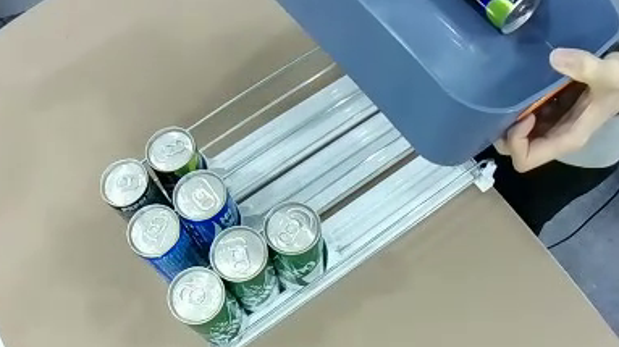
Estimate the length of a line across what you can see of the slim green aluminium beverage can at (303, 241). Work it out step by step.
Real size ≈ 4.4 cm
Endpoints: (274, 251), (321, 236)
Size in the image = √((321 − 274)² + (251 − 236)²) = 49 px
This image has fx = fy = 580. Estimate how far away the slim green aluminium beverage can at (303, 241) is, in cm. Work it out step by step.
Depth = focal length × real size / size in the image = 580 × 4.4 / 49 = 52.1 cm
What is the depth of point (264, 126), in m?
0.709
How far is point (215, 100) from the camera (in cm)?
73.5
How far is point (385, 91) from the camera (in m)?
0.425
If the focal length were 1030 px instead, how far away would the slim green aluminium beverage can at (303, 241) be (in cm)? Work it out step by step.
Depth = focal length × real size / size in the image = 1030 × 4.4 / 49 = 92.5 cm
